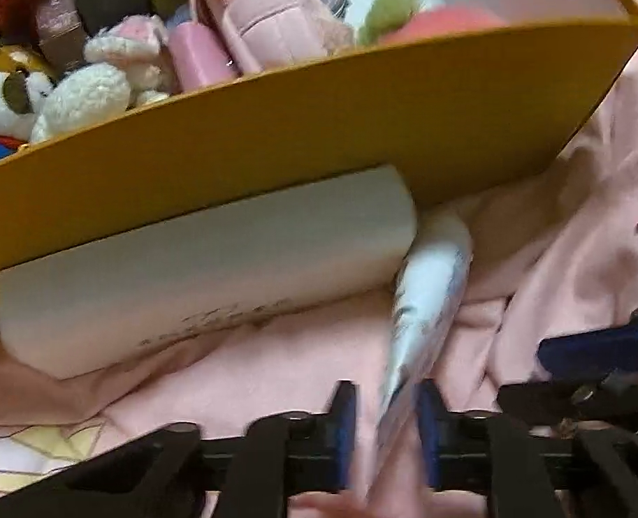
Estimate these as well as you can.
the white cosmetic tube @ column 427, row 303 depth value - 0.184 meters
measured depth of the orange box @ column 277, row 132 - 0.154 meters
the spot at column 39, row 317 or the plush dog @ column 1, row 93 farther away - The plush dog @ column 1, row 93
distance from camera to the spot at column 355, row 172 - 0.190 meters
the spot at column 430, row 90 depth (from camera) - 0.157 meters
